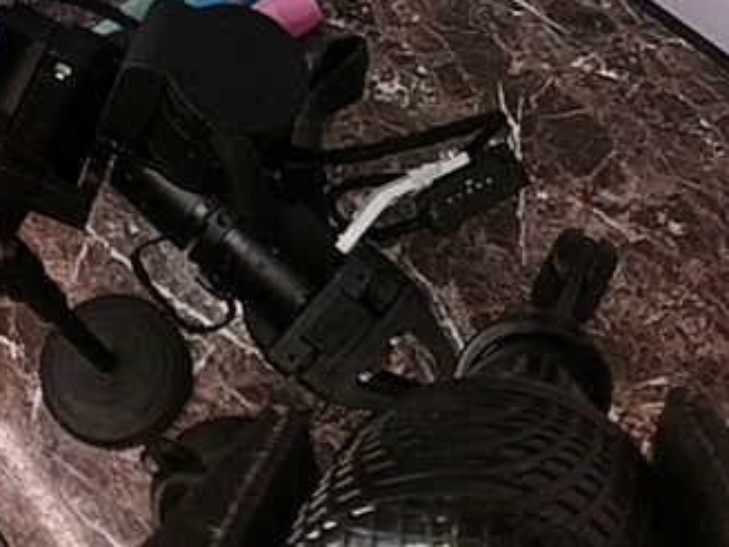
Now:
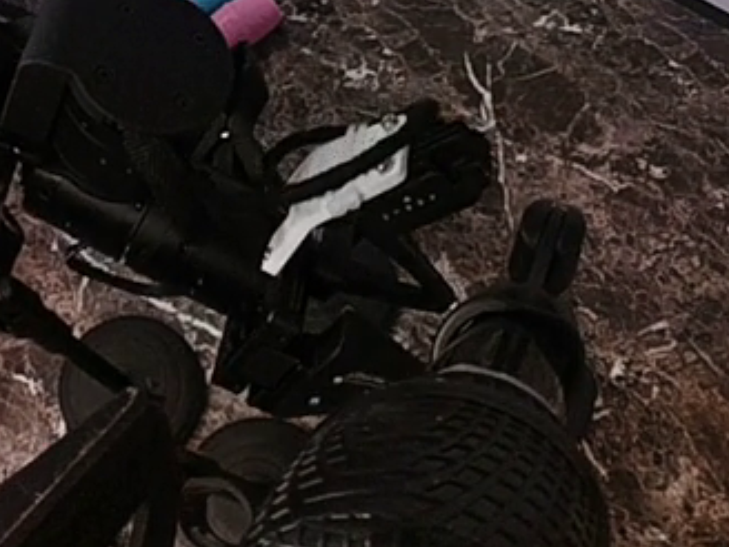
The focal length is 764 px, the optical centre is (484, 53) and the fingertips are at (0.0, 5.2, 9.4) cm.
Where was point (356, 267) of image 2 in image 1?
[380, 282]
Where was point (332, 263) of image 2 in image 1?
[366, 268]
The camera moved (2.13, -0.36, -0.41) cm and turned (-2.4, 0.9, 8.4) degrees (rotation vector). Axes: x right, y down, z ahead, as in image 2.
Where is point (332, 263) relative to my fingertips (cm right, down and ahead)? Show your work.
Match in image 1: (366, 268)
Lens distortion: small
Corrected for the turn = (366, 268) rotated by (2.4, -0.9, -8.4) degrees = (385, 250)
Disparity in x = 385 - 332 = 53 px
Pixels from centre = 385 - 484 = -99 px
Depth = (focal length × move right - pixels from centre × move ahead) / disparity = (764 × 2.13 - (-99) × (-0.41)) / 53 = (1627.32 - 40.59) / 53 = 1586.73 / 53 = 29.9 cm
Right of the camera ≈ -6.2 cm
Down from the camera ≈ 8.6 cm
From the fingertips = (right, down, depth) - fingertips = (-6.2, 8.6, 29.9) - (0.0, 5.2, 9.4) = (-6.2, 3.4, 20.5) cm
Between the fingers? no
